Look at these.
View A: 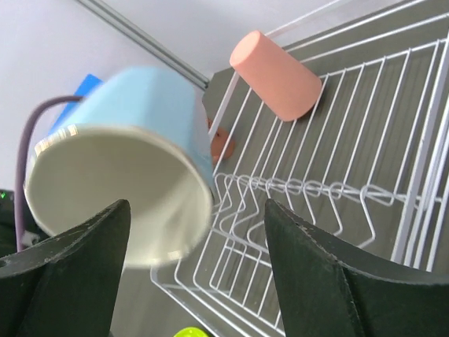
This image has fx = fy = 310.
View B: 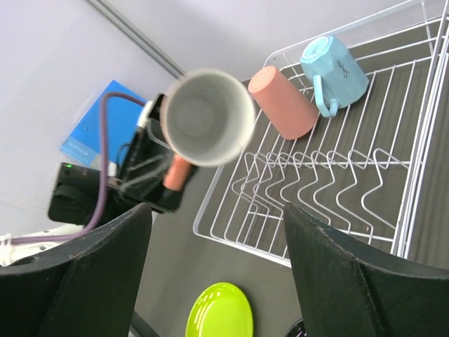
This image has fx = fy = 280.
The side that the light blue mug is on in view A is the left.
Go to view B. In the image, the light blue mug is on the right.
